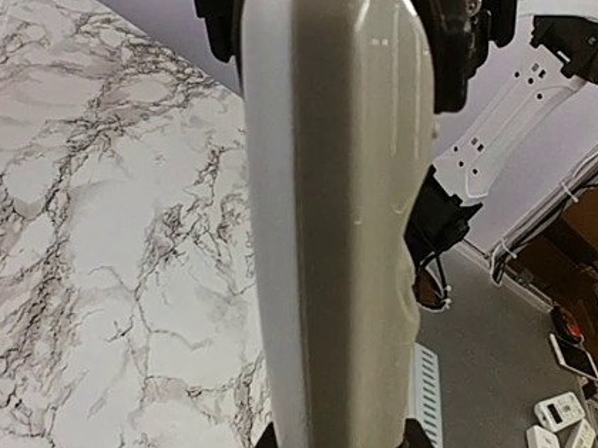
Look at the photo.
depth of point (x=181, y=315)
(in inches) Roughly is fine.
15
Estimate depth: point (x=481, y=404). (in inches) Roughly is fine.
21
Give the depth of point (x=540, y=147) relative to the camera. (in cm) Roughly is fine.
72
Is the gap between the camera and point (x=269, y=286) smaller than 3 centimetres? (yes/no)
no
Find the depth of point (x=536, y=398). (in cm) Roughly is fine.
61
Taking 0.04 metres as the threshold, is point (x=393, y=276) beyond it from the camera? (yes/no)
yes
